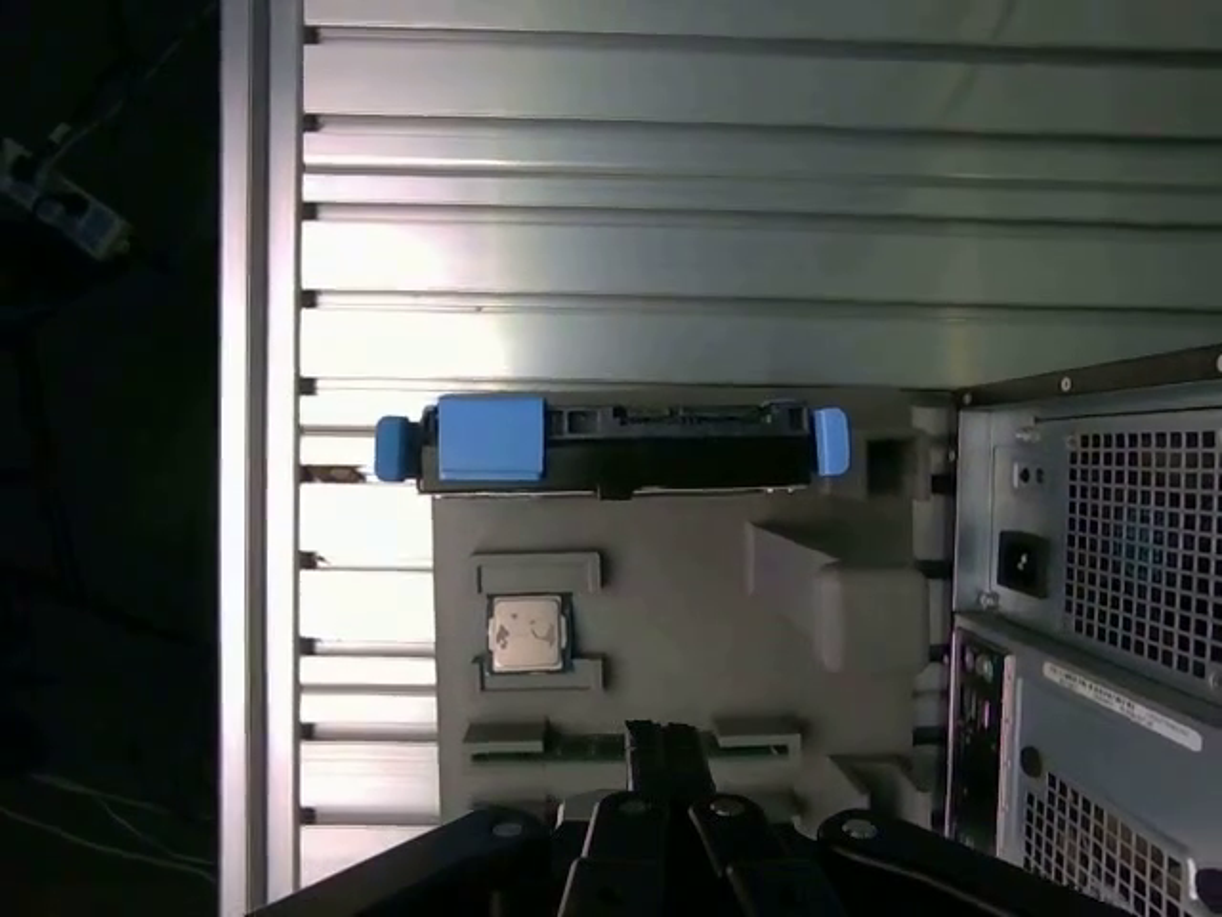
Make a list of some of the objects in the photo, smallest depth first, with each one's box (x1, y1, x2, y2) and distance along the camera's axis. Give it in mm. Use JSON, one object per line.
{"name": "gray metal computer case", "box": [945, 350, 1222, 915], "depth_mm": 249}
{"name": "silver CPU processor", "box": [487, 596, 567, 672], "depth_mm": 332}
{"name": "white power strip", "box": [0, 139, 132, 262], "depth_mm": 1123}

